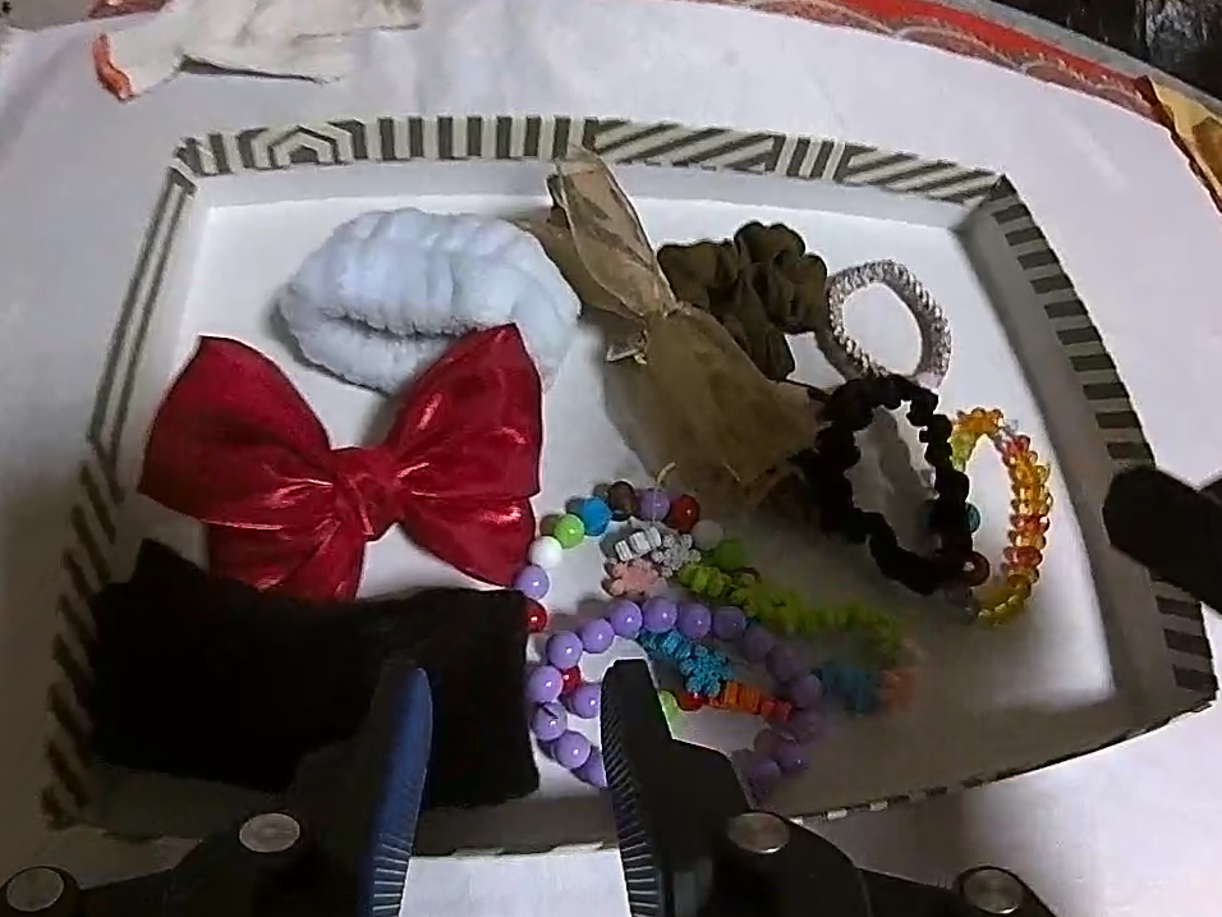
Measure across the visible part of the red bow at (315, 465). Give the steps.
Real span ≈ 10.6 cm
Endpoints: (141, 473), (539, 456)
Span in the image = √((539 - 141)² + (473 - 456)²) = 398 px
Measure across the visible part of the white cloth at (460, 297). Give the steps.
Real span ≈ 8.7 cm
Endpoints: (277, 304), (574, 294)
Span in the image = √((574 - 277)² + (304 - 294)²) = 297 px
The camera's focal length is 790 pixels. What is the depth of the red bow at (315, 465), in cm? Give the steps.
Distance = focal length × real span / span in the image = 790 × 10.6 / 398 = 21.0 cm
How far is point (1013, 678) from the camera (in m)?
0.205
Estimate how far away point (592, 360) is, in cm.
24.6
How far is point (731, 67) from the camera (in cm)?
34.3
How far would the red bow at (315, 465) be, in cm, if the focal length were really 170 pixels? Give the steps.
Distance = focal length × real span / span in the image = 170 × 10.6 / 398 = 4.5 cm
